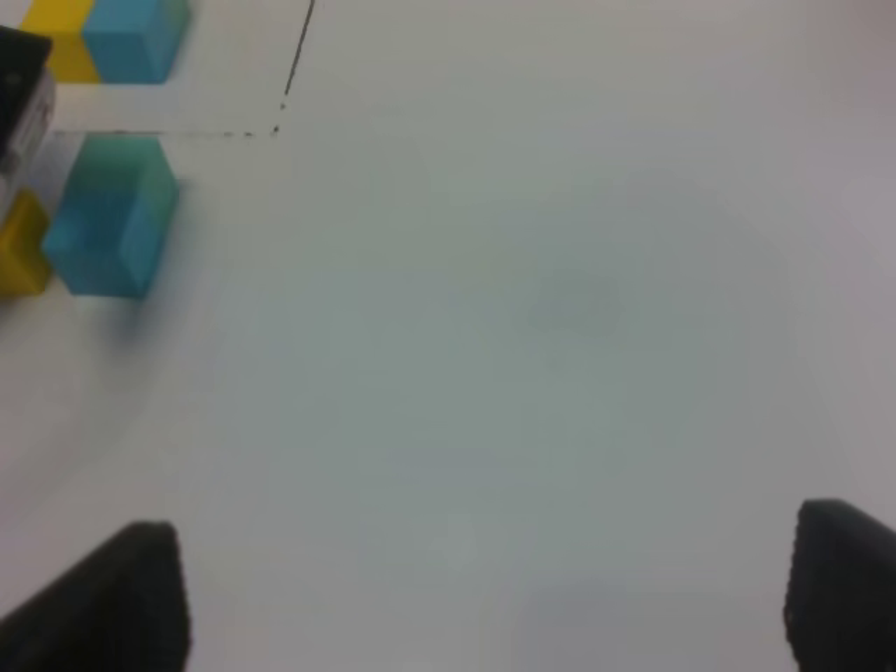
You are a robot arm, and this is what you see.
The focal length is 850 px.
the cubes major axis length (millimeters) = 90
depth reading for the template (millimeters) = 509
